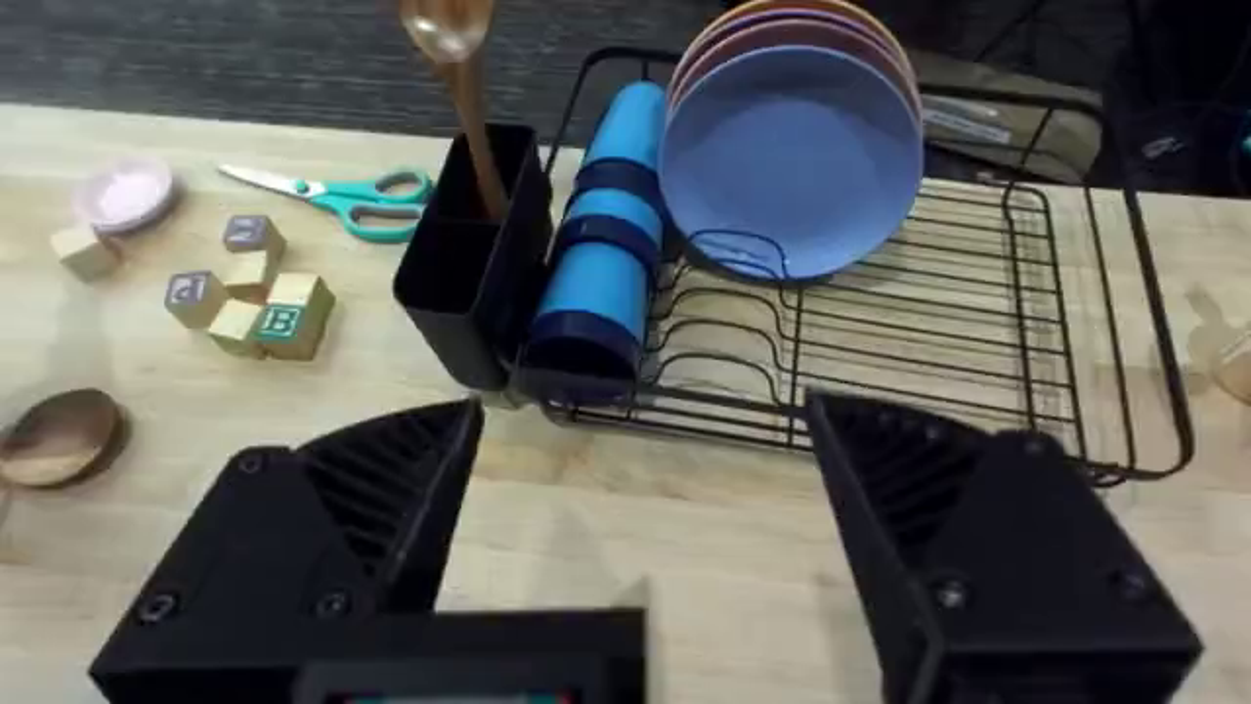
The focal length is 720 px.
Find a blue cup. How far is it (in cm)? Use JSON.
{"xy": [589, 329], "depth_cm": 43.2}
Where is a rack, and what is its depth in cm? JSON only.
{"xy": [992, 323], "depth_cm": 54.1}
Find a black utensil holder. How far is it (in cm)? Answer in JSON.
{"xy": [472, 331], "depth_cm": 40.6}
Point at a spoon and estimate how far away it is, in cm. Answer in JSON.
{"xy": [63, 440], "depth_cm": 48.5}
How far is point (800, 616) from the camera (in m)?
0.43
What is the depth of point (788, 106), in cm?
47.2
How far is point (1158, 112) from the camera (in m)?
1.85
